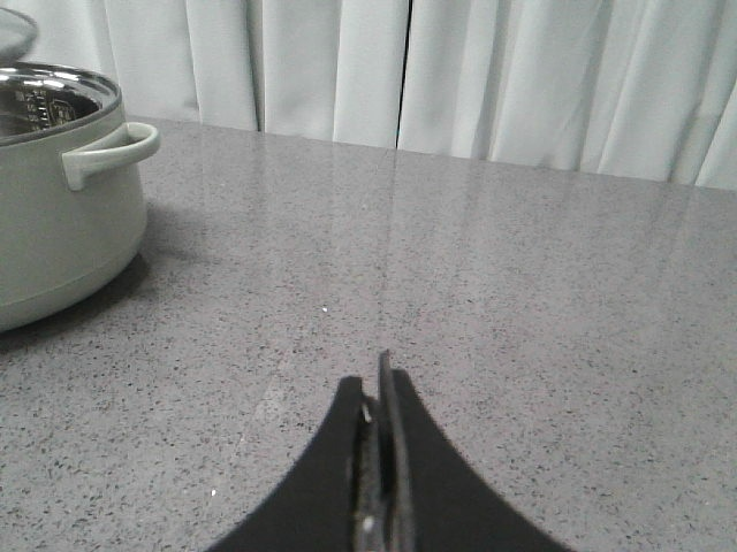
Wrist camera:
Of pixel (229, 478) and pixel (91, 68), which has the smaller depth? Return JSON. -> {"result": "pixel (229, 478)"}
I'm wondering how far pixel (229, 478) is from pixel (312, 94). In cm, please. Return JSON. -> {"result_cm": 59.5}
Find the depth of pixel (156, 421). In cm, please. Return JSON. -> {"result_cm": 32.6}
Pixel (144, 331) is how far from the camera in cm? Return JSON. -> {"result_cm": 39.5}
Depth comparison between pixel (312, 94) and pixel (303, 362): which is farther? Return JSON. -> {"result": "pixel (312, 94)"}
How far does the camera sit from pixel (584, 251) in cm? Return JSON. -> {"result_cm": 55.1}
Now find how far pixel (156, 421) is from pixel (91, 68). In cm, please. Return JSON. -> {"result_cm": 66.8}
